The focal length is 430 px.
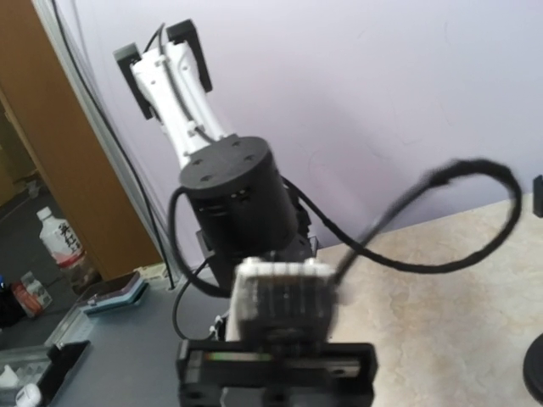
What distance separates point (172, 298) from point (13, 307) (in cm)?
287.0

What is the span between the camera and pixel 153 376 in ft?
2.042

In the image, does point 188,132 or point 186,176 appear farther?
point 188,132

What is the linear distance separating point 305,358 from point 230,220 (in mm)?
84

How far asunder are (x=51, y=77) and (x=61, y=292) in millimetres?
2235

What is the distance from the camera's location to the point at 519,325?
1.482 ft

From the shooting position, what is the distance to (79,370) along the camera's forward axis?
70.4 centimetres

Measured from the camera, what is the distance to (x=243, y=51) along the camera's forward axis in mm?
701

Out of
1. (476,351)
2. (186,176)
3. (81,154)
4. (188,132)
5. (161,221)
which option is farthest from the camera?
(81,154)

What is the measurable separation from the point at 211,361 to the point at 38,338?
292.5cm

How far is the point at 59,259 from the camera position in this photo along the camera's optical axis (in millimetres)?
917

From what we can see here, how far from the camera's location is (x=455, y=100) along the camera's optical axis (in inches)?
26.41

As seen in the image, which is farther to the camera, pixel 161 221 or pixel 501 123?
pixel 161 221

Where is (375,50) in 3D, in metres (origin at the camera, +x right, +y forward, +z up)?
(0.173, 0.661, 0.246)

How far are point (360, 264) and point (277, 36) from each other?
15.54 inches

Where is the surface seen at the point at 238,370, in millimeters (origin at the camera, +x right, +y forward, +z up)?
(-13, 195, -78)

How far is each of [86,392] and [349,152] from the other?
0.601 m

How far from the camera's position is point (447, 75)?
25.80 inches

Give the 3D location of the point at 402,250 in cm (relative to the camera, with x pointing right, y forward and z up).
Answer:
(21.8, 67.8, -7.6)

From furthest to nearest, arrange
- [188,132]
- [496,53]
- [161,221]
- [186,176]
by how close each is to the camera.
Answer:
[161,221] > [496,53] > [188,132] > [186,176]

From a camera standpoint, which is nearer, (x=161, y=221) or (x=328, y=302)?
(x=328, y=302)

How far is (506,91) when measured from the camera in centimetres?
64.6

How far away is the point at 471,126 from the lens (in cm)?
68.3
